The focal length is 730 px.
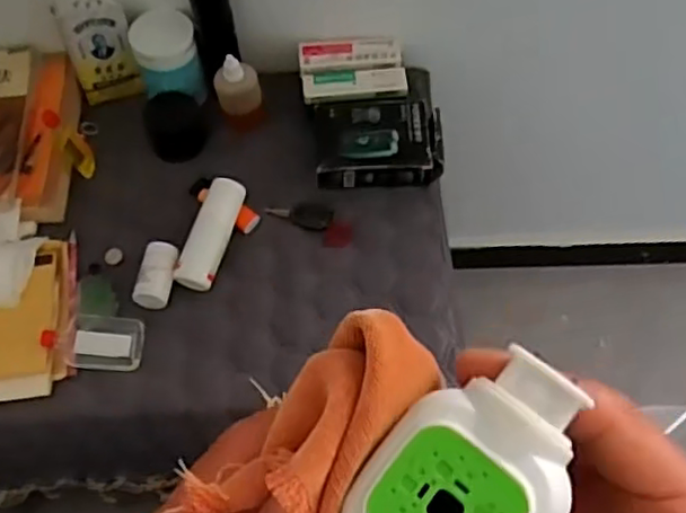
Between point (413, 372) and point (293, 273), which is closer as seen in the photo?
point (413, 372)

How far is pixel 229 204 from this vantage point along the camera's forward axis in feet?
2.476

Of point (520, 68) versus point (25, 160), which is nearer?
point (25, 160)

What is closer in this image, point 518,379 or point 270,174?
point 518,379

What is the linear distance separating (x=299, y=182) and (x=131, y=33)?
240 millimetres

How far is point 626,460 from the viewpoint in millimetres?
217

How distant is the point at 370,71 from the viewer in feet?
2.719

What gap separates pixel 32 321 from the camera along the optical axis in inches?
28.03

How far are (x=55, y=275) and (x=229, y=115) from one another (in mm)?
258

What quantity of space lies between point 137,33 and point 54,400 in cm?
39.1

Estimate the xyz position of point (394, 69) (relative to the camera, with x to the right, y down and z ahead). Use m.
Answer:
(0.058, -0.212, 0.830)

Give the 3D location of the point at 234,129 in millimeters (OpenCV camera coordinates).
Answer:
(-125, -146, 841)

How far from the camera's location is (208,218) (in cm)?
74.6

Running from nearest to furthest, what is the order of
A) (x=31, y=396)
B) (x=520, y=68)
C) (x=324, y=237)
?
(x=31, y=396) → (x=324, y=237) → (x=520, y=68)

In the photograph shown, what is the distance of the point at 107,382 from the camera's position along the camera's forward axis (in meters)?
0.705

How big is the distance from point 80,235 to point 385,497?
0.650m

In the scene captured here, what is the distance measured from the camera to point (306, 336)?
70.4 centimetres

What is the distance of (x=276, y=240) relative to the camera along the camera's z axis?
774 millimetres

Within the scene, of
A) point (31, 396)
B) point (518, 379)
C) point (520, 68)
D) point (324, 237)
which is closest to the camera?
point (518, 379)

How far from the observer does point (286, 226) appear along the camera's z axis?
78.2cm

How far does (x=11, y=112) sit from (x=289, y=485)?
2.380ft

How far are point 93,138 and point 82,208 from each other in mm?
91

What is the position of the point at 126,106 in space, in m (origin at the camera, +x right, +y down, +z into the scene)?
(-0.256, -0.178, 0.872)
